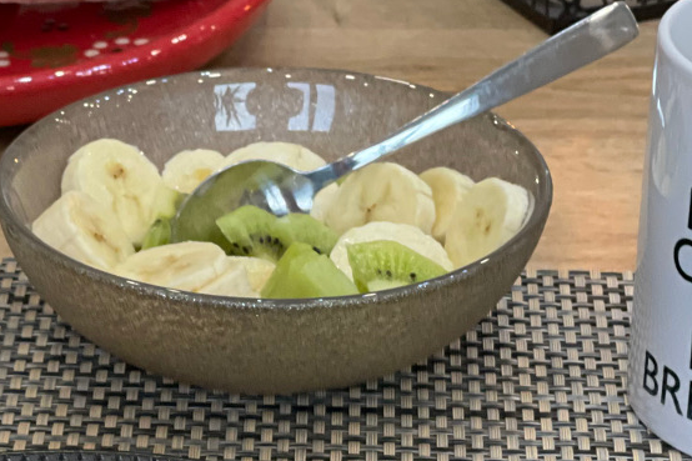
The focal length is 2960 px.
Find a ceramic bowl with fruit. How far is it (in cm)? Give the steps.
Pixel: (256, 261)
Endpoints: (0, 218), (538, 234)
Size in the image = √((538 − 0)² + (234 − 218)²) = 538 px
Actual size ≈ 14.4 cm
Distance from the camera = focal length × actual size / size in the image = 2960 × 14.4 / 538 = 79.2 cm
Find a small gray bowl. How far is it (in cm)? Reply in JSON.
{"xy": [265, 325], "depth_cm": 74.1}
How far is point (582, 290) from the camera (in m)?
0.832
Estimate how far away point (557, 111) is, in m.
0.927
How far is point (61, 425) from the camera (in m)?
0.778
